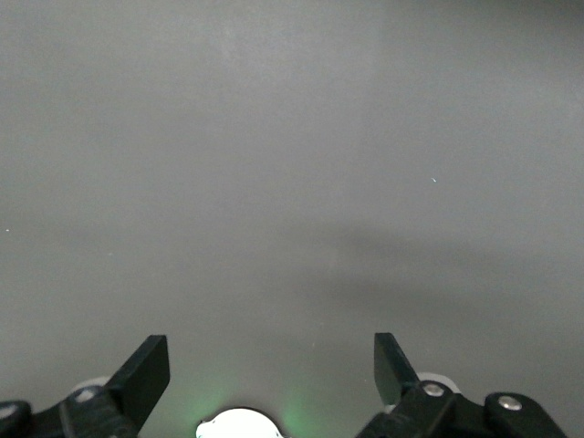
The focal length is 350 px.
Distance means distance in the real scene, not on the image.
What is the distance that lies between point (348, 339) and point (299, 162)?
0.310m

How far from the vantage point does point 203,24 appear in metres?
0.498

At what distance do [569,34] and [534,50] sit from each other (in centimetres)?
4.4

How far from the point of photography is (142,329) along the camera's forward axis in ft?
2.086

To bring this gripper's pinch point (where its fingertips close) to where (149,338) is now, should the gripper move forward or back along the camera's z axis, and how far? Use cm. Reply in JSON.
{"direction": "back", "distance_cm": 2.2}

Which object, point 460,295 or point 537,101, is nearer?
point 537,101

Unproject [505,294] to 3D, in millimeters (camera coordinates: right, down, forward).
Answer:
(336, 114, 559)

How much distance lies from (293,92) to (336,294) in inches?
12.72

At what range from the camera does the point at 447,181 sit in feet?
1.718

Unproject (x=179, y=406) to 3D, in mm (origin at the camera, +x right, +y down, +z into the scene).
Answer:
(-222, 353, 674)

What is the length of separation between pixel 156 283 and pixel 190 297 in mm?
63

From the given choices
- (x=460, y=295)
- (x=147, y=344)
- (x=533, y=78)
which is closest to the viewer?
(x=147, y=344)

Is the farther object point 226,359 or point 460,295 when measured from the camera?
point 226,359

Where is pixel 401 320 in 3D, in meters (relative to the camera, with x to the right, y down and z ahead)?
(0.178, 0.163, 0.586)

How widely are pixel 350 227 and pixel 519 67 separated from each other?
1.046ft

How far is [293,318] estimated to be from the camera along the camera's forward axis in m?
0.603

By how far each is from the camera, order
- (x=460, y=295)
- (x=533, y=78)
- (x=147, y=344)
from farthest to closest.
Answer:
(x=460, y=295), (x=533, y=78), (x=147, y=344)

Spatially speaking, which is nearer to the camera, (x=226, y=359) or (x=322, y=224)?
(x=322, y=224)

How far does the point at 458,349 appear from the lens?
591 millimetres

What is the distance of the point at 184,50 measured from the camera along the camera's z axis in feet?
1.670

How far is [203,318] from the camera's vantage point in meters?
0.618

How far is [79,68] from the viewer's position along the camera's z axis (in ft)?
1.731

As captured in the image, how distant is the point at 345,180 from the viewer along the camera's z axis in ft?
1.760

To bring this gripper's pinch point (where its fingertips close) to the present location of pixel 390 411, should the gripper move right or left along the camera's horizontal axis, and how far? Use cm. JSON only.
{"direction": "right", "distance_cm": 3.5}

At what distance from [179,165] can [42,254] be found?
30.4 cm

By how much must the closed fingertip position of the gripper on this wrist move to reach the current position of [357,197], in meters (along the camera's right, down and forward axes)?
(0.106, -0.101, 0.377)

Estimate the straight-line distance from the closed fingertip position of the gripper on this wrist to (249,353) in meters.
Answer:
0.500
